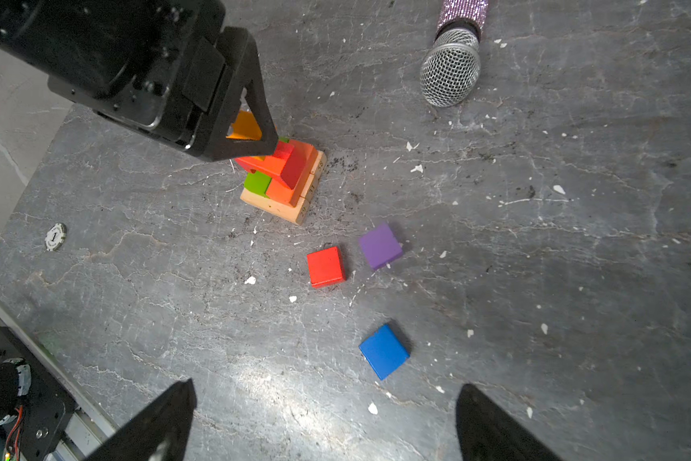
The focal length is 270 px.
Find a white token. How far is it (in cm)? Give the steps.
Location: (55, 237)
Endpoints: (45, 248), (65, 226)
Apparent span = √((65 − 45)² + (248 − 226)²) = 30 px
Physical span ≈ 4.3 cm
Depth = focal length × physical span / apparent span = 270 × 4.3 / 30 = 38.7 cm
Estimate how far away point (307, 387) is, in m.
0.241
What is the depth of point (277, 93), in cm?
33.5
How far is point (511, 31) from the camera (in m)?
0.262
